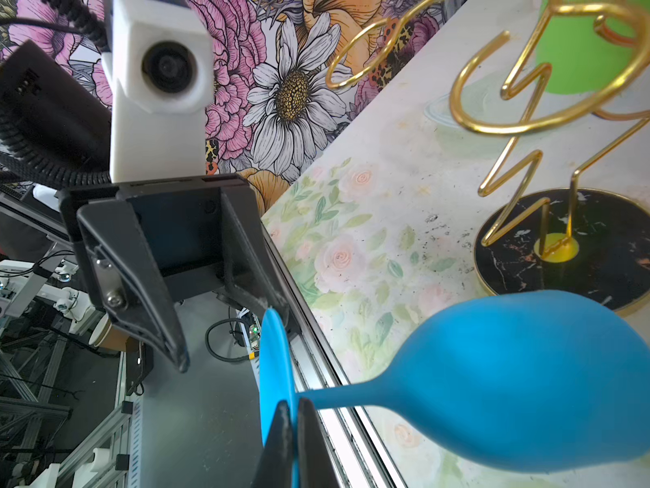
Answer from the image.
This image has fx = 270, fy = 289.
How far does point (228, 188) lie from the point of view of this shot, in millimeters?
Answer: Close to 156 mm.
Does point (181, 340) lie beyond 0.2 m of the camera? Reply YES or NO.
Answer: NO
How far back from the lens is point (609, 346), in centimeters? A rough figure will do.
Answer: The depth is 13 cm.
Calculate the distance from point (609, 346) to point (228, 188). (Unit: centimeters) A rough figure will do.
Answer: Straight line: 20 cm.
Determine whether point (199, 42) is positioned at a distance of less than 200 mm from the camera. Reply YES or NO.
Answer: YES
